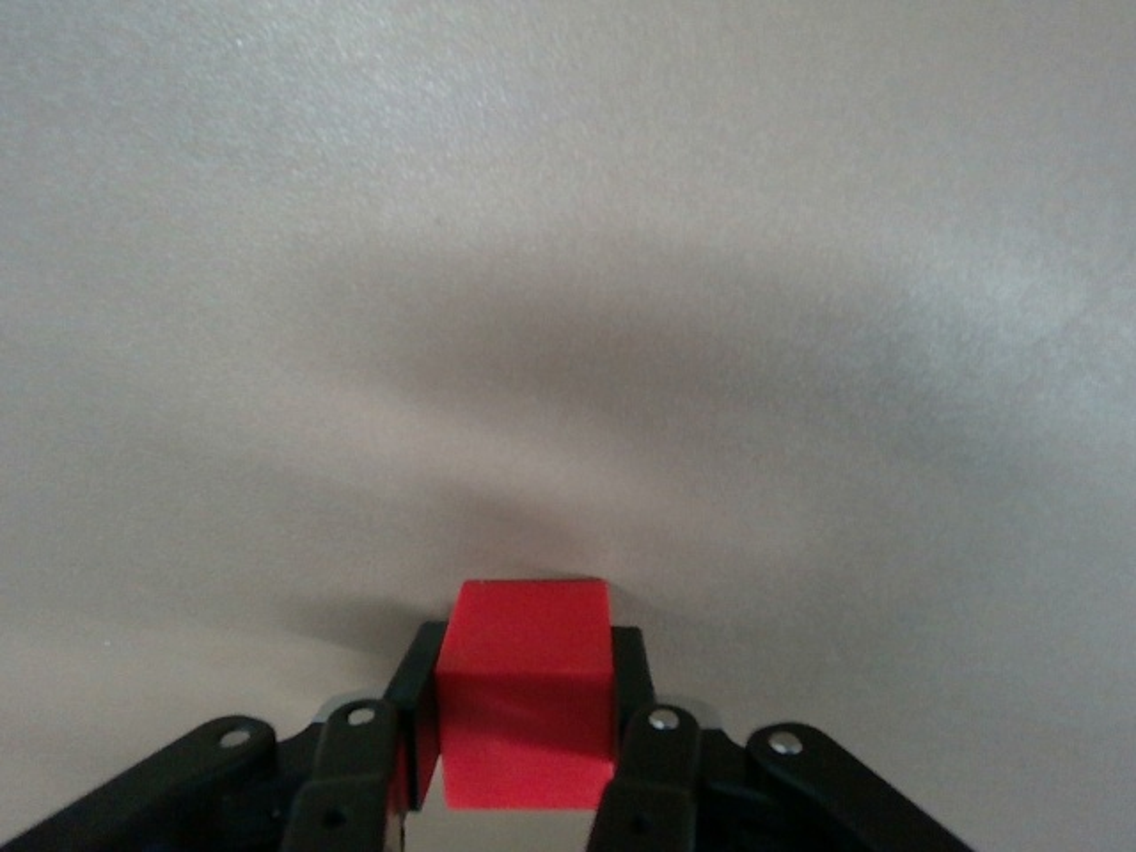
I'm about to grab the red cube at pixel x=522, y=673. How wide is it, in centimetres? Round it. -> 3
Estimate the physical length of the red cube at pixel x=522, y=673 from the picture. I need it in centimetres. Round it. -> 5
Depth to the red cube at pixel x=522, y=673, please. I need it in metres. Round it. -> 0.13
